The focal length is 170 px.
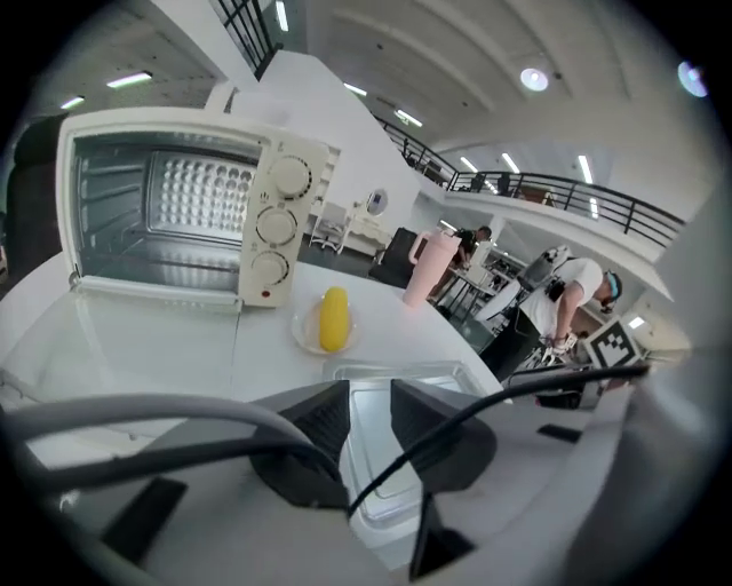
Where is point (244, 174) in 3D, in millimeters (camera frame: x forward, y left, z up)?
(308, 295, 285)

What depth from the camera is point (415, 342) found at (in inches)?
15.42

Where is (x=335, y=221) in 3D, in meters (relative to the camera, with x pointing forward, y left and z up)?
(3.424, 0.680, 1.526)

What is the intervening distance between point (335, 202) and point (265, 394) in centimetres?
373.5

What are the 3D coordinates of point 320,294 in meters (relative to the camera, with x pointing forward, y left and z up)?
(0.407, 0.114, -0.002)

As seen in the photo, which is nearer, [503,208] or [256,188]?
[256,188]

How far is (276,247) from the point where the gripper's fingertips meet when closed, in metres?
0.211

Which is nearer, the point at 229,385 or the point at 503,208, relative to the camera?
the point at 229,385

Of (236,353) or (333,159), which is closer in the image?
(236,353)

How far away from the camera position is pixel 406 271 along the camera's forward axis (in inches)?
81.97

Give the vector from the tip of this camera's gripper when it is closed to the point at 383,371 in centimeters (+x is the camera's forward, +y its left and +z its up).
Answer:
(16.1, -1.8, -7.5)

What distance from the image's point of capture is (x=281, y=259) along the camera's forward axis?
0.765 ft

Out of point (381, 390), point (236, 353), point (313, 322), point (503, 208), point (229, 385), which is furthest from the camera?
point (503, 208)

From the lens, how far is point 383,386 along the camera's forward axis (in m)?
0.252

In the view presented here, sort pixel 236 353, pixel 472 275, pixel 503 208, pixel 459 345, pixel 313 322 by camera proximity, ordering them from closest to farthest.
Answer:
pixel 236 353, pixel 313 322, pixel 459 345, pixel 472 275, pixel 503 208

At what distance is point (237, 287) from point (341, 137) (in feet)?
12.596

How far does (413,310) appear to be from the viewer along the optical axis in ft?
1.791

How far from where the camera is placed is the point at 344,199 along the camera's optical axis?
329.2cm

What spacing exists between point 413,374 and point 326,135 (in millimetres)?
3966

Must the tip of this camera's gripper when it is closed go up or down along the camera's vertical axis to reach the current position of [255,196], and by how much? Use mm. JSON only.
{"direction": "up", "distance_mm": 174}

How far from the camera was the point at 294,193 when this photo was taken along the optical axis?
0.189m

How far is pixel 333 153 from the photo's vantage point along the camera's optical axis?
2.755 meters

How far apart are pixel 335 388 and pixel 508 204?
4682 mm

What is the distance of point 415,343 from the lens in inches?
15.33

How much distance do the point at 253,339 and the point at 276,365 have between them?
0.181 feet

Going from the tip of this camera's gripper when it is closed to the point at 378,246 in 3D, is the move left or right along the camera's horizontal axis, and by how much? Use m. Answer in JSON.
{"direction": "right", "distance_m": 0.223}

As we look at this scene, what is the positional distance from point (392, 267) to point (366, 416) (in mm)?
2003
